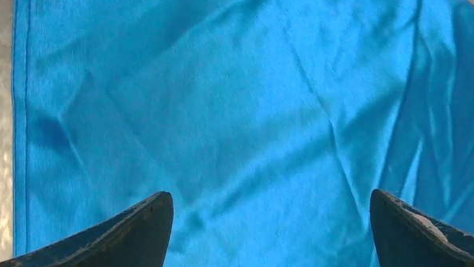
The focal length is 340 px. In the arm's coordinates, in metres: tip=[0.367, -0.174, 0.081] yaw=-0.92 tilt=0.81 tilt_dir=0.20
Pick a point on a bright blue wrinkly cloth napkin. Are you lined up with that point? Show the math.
Bright blue wrinkly cloth napkin: pixel (265, 90)
Spot straight below the gripper: (222, 169)
Error right in the picture ~ 0.029 m
Error up in the picture ~ 0.048 m
Picture right, in the arm's axes = (cos(yaw), sin(yaw)) = (cos(-0.92), sin(-0.92)) = (0.606, -0.796)
Picture up, in the arm's axes = (-sin(yaw), cos(yaw)) = (0.796, 0.606)
Move = error right * picture right + error up * picture up = 0.029 * (0.606, -0.796) + 0.048 * (0.796, 0.606) = (0.056, 0.006) m
New position = tip + move = (0.367, -0.174) + (0.056, 0.006) = (0.423, -0.168) m
Distance to move = sqrt(0.056**2 + 0.006**2) = 0.056 m
Lined up (within 0.02 m)? 0.056 >= 0.02, so no
